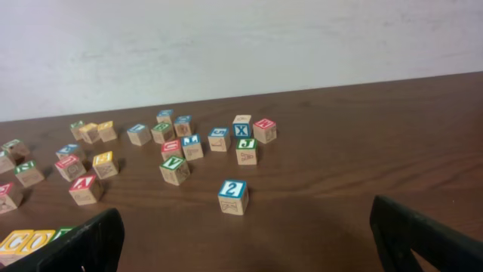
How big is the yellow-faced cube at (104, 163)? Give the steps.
True size ≈ 3.8 cm
Edge pixels: (101, 154), (108, 176)
Size in the image = sqrt((108 - 101)^2 + (176 - 154)^2) = 23 px
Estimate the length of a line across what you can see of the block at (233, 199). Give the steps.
True size ≈ 4.2 cm
Edge pixels: (233, 180), (233, 214)
Size in the image = 214 - 180 = 34 px
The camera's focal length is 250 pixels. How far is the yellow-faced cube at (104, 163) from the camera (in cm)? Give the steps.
Distance from the camera = focal length * true size / size in the image = 250 * 3.8 / 23 = 41.3 cm
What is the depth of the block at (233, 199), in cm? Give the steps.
Distance from the camera = focal length * true size / size in the image = 250 * 4.2 / 34 = 30.9 cm
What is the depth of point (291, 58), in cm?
56.5
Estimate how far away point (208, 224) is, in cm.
30.0
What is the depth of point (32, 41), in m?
0.575
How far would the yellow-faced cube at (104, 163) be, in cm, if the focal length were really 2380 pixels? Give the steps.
Distance from the camera = focal length * true size / size in the image = 2380 * 3.8 / 23 = 393.2 cm
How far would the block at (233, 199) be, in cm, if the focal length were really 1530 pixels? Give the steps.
Distance from the camera = focal length * true size / size in the image = 1530 * 4.2 / 34 = 189.0 cm
